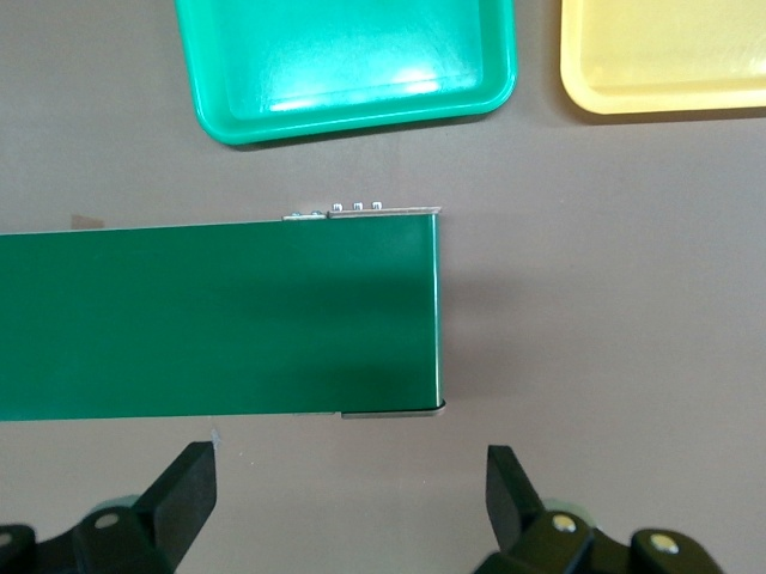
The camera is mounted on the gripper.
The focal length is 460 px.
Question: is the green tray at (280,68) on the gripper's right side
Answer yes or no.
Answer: No.

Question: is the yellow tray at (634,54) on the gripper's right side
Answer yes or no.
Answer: Yes.

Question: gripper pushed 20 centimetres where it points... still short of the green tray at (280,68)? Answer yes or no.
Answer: Yes.

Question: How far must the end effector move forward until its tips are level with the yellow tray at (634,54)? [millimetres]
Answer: 228

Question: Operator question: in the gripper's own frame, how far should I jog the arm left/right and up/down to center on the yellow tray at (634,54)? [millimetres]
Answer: 212 right, 222 up

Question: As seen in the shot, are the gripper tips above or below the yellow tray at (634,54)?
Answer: Below.

